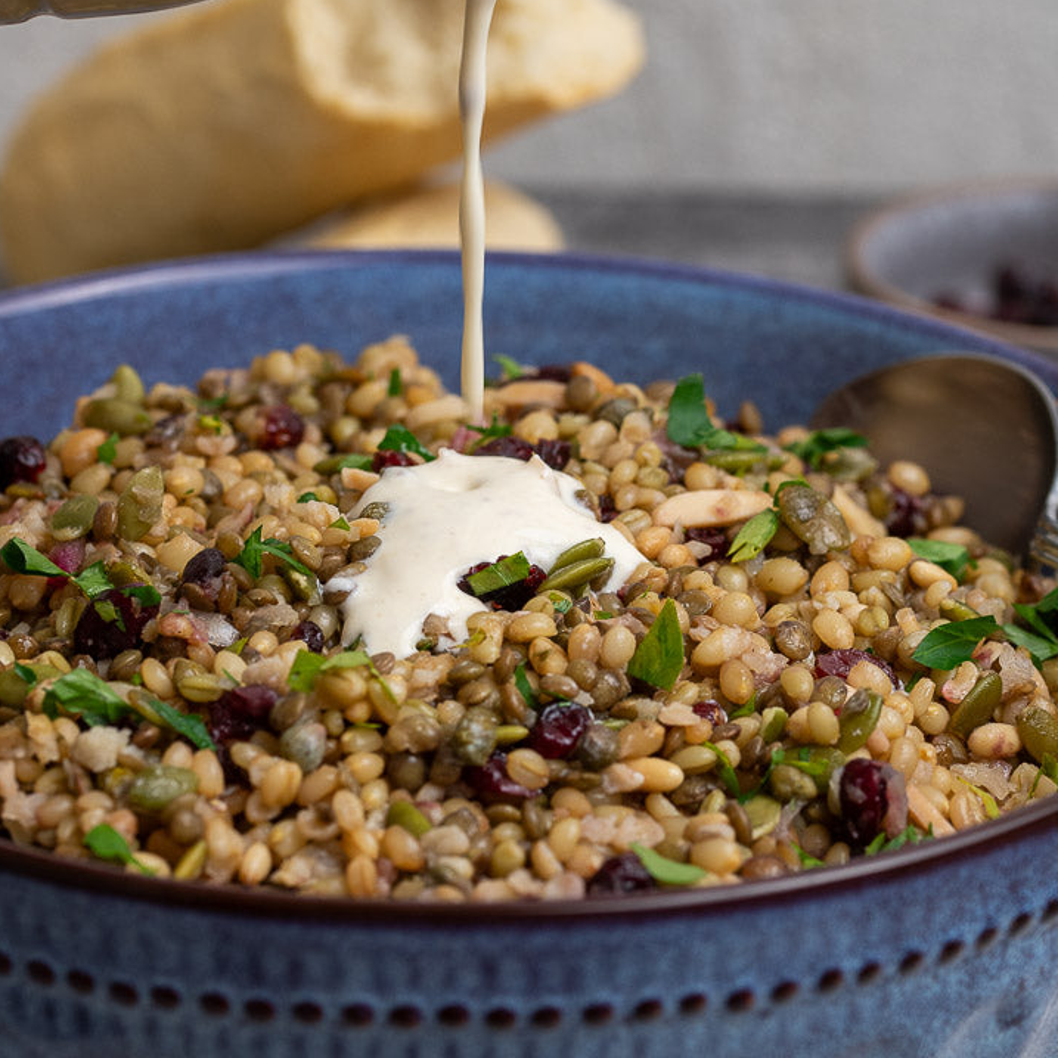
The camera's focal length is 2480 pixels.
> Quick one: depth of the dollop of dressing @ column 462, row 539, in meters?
Estimated at 0.375 m.
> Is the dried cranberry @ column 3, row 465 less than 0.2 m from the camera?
no
